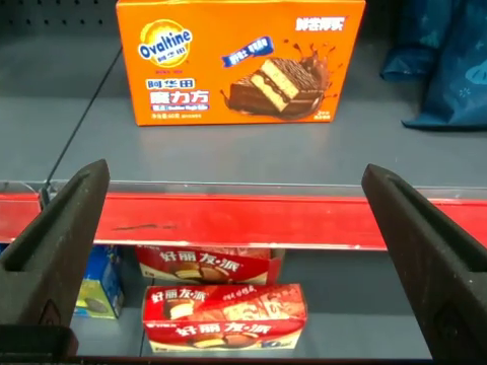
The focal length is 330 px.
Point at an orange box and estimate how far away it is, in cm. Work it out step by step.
Pixel: (240, 61)
Endpoints: (126, 62), (348, 62)
Size in pixels = 348 - 126 = 222 px
Actual size ≈ 17.0 cm
Depth = focal length × actual size / size in pixels = 330 × 17.0 / 222 = 25.3 cm
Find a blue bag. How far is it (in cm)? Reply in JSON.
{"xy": [470, 56], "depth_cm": 25.3}
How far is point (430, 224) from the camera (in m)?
0.092
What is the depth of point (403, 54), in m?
0.339
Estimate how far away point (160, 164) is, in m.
0.252
